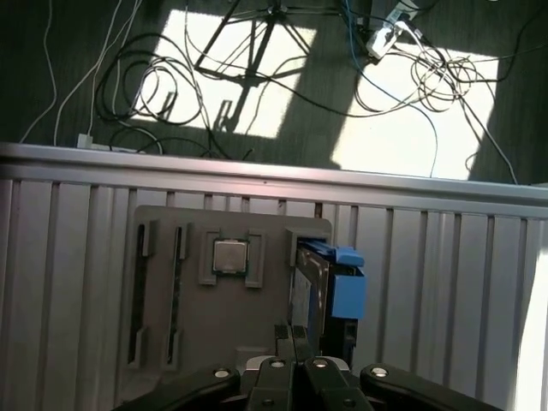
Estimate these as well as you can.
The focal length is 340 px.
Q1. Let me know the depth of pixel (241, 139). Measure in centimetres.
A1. Pixel (241, 139) sits 120.6cm from the camera.

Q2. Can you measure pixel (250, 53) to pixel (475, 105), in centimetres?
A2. In the real scene, pixel (250, 53) and pixel (475, 105) are separated by 85.7cm, point to point.

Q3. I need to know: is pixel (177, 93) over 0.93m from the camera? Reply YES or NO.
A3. YES

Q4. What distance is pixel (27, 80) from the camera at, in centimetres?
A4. Measured from the camera, pixel (27, 80) is 117.6cm away.

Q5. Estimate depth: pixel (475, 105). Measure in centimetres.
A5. Measured from the camera, pixel (475, 105) is 125.2cm away.

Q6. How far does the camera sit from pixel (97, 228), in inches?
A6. Measured from the camera, pixel (97, 228) is 14.0in away.

